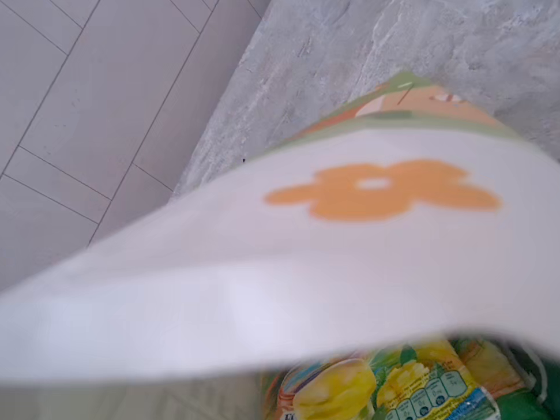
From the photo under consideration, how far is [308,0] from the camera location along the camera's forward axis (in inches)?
23.02

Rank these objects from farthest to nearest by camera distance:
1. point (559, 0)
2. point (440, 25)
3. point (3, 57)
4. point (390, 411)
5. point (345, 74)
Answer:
point (3, 57) → point (345, 74) → point (440, 25) → point (559, 0) → point (390, 411)

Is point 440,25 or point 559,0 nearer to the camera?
point 559,0

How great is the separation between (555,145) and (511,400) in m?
0.188

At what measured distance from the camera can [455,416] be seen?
0.522 ft

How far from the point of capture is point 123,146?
23.62 inches

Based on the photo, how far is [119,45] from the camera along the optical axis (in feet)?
1.925

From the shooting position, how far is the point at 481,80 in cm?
33.9

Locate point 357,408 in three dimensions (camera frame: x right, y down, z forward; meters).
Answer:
(0.040, 0.095, 0.183)

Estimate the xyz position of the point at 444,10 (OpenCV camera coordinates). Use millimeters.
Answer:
(162, -176, 408)

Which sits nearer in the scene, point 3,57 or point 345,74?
point 345,74

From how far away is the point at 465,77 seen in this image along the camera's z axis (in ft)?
1.153

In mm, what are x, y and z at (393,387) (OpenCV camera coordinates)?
(57, 83, 178)

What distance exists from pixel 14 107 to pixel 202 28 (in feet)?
0.919

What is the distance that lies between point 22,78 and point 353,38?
15.47 inches

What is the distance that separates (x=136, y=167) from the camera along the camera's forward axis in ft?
2.014

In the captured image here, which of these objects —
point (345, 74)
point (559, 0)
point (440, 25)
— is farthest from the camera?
point (345, 74)

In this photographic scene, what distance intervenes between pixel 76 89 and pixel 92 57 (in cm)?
4.4

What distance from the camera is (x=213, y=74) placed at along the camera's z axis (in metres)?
0.675

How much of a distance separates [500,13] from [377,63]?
0.384ft

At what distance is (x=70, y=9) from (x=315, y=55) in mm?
303

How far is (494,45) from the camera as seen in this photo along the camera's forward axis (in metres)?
0.348
